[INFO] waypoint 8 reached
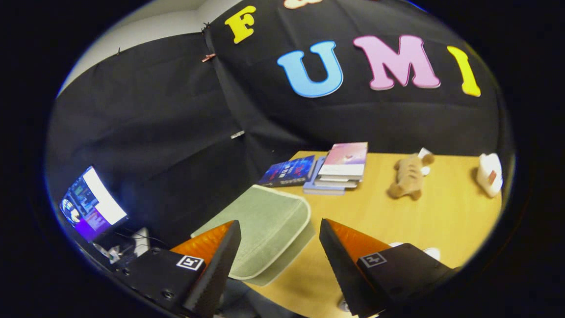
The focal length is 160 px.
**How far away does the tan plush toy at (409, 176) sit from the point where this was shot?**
415mm, roughly.

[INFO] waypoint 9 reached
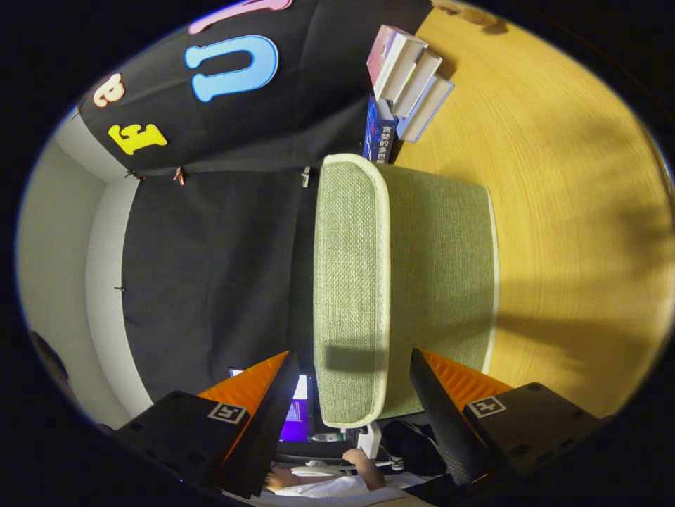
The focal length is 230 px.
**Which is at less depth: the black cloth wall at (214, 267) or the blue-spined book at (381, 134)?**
That's the blue-spined book.

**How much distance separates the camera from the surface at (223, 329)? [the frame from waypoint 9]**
It's 960mm away.

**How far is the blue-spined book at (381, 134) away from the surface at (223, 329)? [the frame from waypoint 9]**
The distance is about 1089mm.

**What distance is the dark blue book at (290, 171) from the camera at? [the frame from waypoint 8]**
I'd estimate 735mm.

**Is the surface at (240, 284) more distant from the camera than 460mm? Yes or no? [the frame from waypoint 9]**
Yes

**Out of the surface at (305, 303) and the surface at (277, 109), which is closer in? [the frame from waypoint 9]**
That's the surface at (277, 109).

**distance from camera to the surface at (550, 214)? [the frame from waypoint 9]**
I'd say 121mm.

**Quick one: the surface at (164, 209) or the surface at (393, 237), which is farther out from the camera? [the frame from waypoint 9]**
Looks like the surface at (164, 209).

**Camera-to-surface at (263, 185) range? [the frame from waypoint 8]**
Looks like 771mm.

